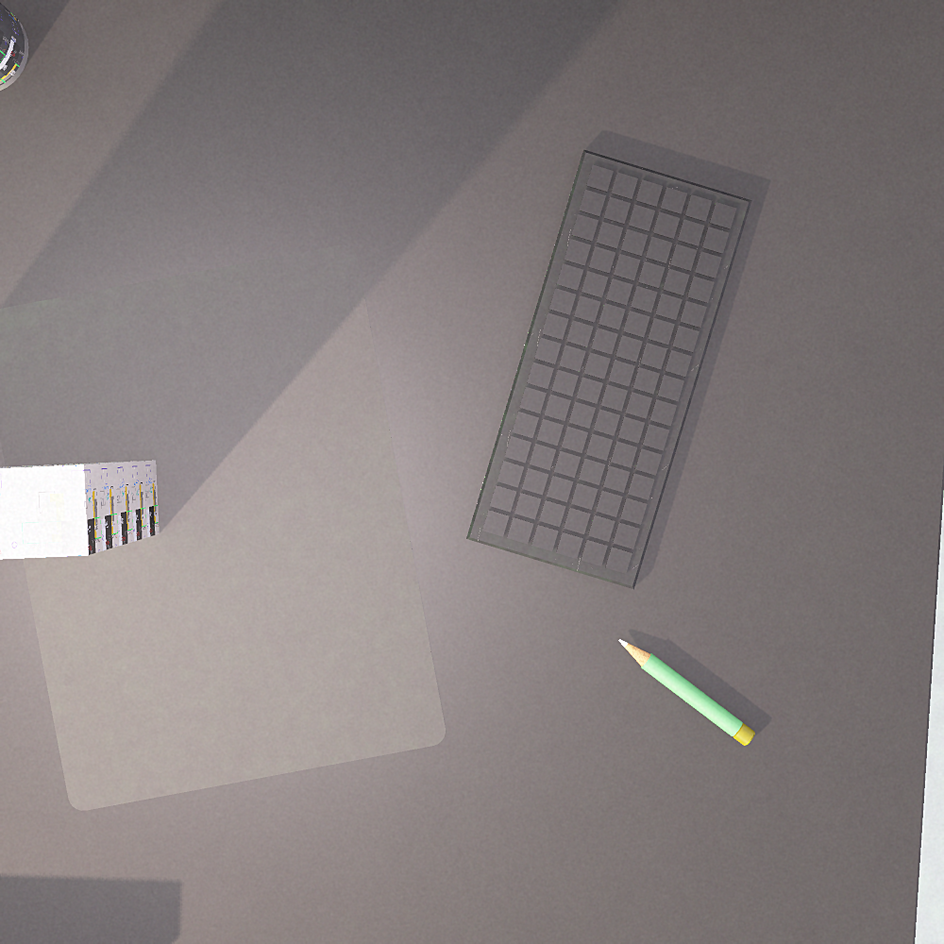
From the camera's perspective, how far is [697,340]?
165.8cm

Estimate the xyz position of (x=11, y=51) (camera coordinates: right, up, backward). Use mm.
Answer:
(-332, 303, -1617)

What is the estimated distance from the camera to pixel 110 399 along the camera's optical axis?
167.2cm

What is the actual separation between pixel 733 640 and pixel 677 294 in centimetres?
26.2

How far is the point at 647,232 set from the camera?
1.66m

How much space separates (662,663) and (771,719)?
0.309 ft

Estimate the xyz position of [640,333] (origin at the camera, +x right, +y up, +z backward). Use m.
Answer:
(0.124, 0.102, -1.655)

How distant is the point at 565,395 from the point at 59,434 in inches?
14.90

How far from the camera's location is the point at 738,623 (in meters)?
1.68

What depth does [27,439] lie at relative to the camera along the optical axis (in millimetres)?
1673

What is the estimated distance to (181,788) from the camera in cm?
167.6

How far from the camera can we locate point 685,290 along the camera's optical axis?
1658 millimetres

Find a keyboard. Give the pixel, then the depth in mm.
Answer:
(609, 369), 1658 mm

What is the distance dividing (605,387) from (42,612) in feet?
1.48

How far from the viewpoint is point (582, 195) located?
5.435ft
